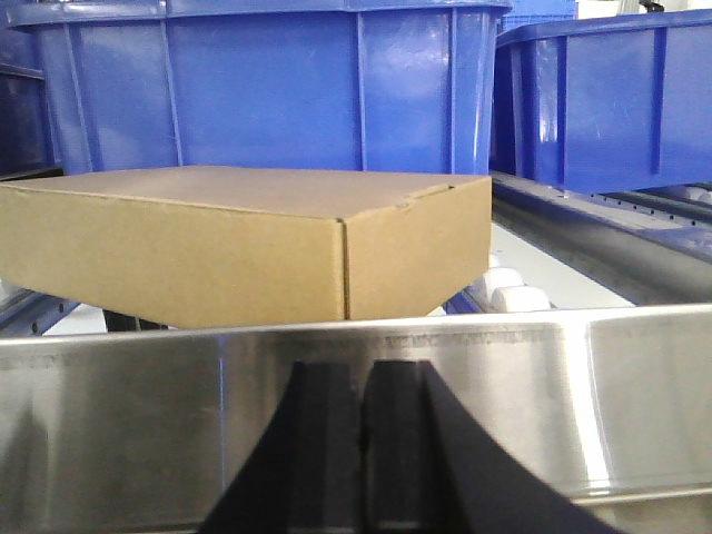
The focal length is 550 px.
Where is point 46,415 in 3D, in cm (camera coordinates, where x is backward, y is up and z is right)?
(-18.8, -5.7, -10.5)

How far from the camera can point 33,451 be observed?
0.19m

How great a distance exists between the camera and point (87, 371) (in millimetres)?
189

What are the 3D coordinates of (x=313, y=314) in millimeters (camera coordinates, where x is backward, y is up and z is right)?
(-198, -24, -15)

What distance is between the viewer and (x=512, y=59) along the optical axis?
0.56 metres

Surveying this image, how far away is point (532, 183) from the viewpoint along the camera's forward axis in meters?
0.50

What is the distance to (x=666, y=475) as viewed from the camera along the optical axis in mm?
179

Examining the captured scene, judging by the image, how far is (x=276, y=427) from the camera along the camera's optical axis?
0.295ft

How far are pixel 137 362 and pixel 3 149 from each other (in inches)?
28.49

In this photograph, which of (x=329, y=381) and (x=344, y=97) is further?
(x=344, y=97)

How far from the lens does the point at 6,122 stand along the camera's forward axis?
2.503ft

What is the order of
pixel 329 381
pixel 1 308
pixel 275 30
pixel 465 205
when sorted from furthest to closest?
pixel 275 30 → pixel 1 308 → pixel 465 205 → pixel 329 381

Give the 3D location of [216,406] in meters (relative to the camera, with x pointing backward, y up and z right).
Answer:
(-0.184, -0.053, -0.046)

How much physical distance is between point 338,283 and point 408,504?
119 mm

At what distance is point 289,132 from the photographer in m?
0.41

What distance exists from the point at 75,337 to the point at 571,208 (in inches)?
12.20

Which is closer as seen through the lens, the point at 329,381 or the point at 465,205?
the point at 329,381

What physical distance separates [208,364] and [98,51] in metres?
0.30

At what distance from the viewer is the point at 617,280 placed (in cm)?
33.7

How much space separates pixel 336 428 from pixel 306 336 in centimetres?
9.8

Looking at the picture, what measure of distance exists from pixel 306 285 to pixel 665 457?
131 millimetres

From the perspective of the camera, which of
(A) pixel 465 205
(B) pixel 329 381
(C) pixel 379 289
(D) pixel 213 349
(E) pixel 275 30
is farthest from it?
(E) pixel 275 30
